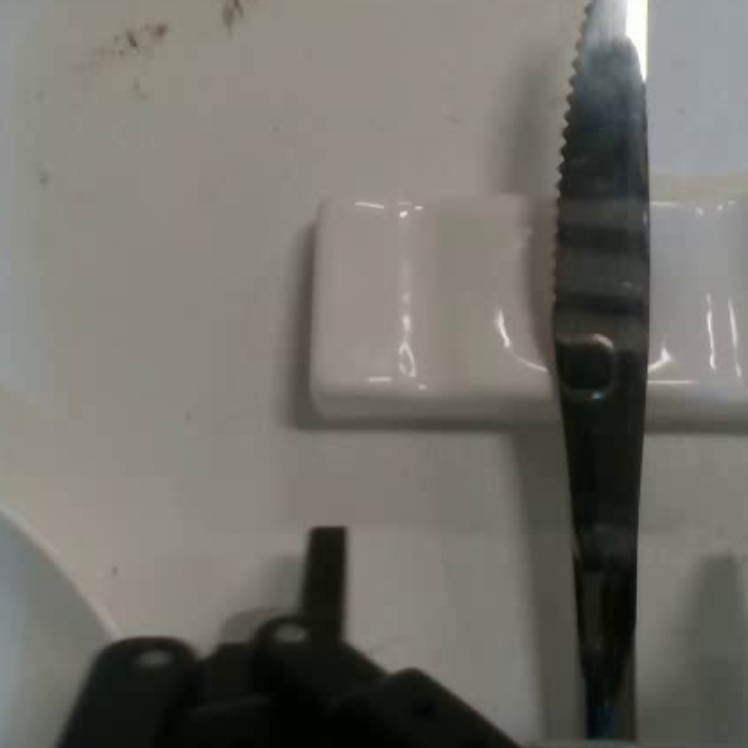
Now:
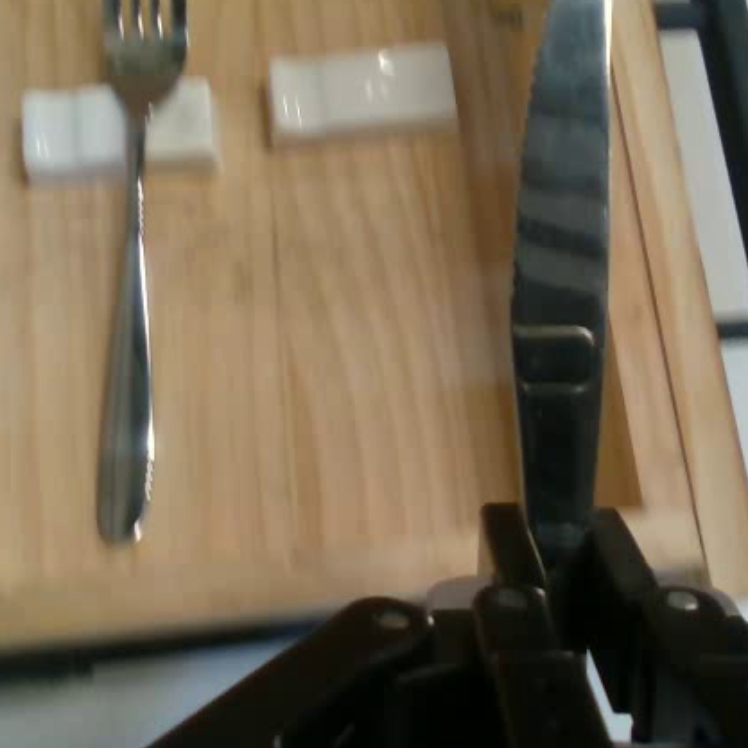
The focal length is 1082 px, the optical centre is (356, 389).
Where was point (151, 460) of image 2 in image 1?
out of view
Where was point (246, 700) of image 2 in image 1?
on the gripper
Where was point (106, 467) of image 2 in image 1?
out of view
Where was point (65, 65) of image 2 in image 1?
out of view
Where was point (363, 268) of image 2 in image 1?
out of view
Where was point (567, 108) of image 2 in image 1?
moved
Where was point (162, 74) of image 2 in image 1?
out of view
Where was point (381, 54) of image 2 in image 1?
out of view
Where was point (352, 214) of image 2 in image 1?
out of view
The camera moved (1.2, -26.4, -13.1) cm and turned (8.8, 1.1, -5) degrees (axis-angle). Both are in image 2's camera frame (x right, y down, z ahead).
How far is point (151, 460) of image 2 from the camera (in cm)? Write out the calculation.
In image 1: out of view, so can't triangulate
Estimated depth ≈ 40.5 cm
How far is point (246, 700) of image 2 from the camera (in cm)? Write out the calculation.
In image 1: it moves with the camera, so can't triangulate
Estimated depth ≈ 11.8 cm
